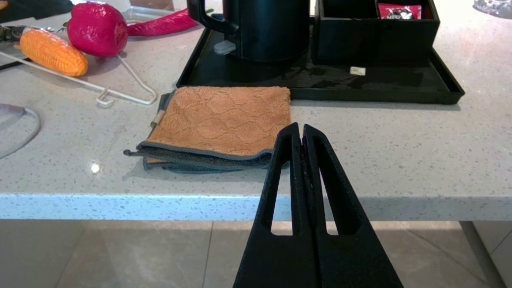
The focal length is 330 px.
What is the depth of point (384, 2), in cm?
50.7
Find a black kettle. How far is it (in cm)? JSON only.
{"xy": [263, 26], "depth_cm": 43.8}
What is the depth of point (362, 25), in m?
0.451
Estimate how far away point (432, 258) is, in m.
1.212
